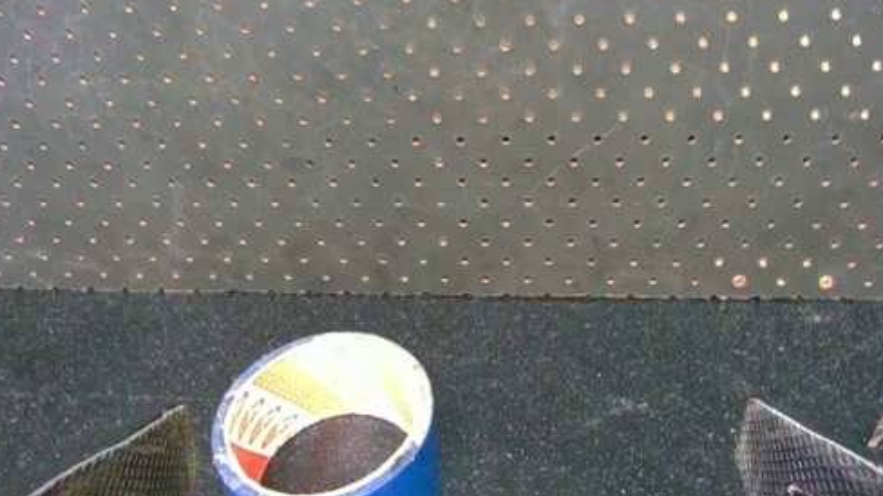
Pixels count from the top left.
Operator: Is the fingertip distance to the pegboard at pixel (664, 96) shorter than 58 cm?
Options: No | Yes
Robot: Yes
